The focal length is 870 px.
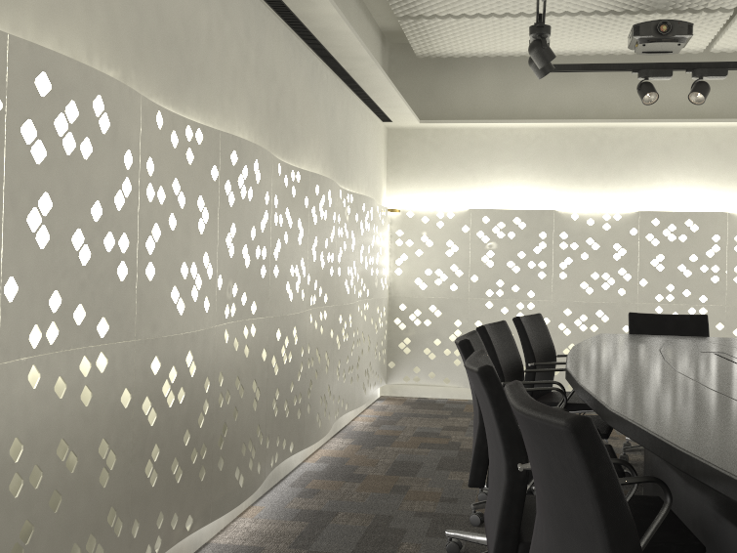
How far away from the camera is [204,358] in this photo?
277 centimetres

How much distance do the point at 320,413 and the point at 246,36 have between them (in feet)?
6.29

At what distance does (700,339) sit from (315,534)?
214 centimetres

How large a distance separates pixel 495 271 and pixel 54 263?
4.64 meters

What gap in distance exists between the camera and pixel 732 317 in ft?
19.6

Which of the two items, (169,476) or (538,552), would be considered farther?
(169,476)

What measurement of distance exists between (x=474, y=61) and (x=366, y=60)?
7.35 ft

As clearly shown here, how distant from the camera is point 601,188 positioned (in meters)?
6.26

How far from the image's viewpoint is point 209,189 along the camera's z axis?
2812mm

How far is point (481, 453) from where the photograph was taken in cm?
260

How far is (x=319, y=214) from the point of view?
13.9 feet

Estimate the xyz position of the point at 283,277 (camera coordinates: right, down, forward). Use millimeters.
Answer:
(-355, 6, 3637)

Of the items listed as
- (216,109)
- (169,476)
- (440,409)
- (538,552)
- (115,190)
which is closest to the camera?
(538,552)

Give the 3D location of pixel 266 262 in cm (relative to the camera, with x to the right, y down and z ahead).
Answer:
(-40, -6, 343)

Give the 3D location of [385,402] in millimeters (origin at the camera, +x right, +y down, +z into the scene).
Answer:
(120, 902, 6250)

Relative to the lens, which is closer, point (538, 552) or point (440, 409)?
point (538, 552)

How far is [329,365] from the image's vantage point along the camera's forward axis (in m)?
4.57

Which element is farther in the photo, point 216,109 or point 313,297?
point 313,297

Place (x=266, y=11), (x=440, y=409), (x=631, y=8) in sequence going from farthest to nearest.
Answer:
(x=440, y=409) → (x=631, y=8) → (x=266, y=11)

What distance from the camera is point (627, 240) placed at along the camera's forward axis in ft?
20.0

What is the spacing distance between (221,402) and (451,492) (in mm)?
1182

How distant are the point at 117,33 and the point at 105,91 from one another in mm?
296

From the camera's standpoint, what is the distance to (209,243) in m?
2.81
